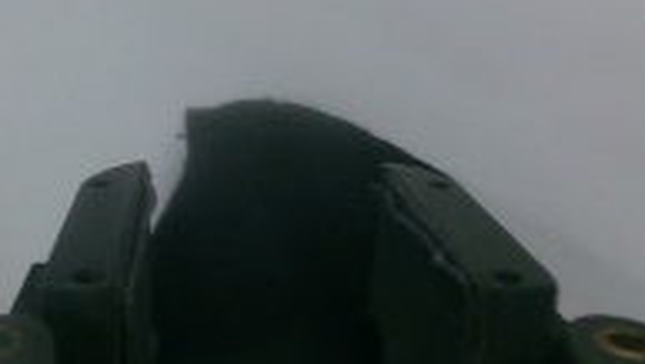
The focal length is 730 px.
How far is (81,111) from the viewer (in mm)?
150

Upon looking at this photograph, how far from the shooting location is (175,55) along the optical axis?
160 mm

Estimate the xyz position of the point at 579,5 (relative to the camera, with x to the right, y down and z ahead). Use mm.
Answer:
(57, -40, 175)

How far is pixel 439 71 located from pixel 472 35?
0.045 ft

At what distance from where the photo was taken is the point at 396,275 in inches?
3.77

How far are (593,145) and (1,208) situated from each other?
118mm

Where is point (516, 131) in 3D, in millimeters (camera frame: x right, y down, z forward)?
(38, -10, 155)

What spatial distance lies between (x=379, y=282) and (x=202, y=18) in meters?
0.088

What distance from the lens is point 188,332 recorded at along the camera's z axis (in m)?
0.106

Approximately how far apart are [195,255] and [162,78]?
0.053m

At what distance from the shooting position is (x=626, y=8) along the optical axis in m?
0.175

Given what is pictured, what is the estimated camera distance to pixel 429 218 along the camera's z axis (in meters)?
0.089

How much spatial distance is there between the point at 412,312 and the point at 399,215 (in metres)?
0.012

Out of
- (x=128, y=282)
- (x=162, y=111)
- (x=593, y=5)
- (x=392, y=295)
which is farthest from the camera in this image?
(x=593, y=5)

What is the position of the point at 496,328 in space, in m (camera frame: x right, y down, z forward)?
(0.017, 0.015, 0.076)

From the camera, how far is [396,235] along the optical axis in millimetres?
95

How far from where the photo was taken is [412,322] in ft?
0.298

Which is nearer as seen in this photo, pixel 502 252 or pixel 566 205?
pixel 502 252

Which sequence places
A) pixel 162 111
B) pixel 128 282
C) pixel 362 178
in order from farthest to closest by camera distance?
pixel 162 111 → pixel 362 178 → pixel 128 282

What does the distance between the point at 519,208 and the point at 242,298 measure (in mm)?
60

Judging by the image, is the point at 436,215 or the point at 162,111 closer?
the point at 436,215

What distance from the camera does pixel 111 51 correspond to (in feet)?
0.521

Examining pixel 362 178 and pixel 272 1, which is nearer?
pixel 362 178
